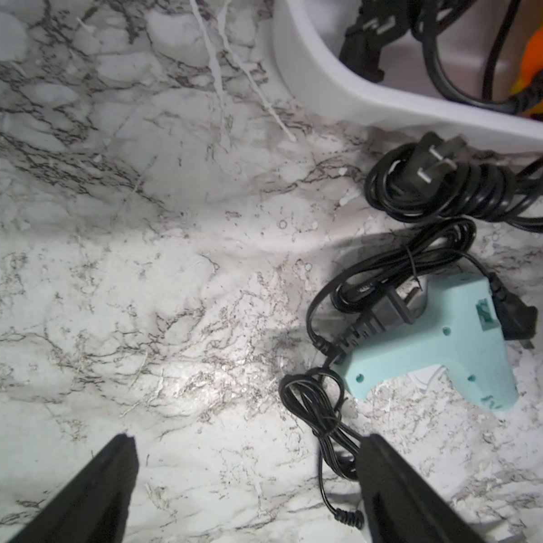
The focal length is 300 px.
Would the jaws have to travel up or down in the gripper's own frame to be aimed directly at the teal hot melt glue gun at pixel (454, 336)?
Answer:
down
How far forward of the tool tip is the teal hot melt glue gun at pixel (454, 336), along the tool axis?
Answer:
approx. 0.087 meters
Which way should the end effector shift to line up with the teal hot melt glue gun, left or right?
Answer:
right
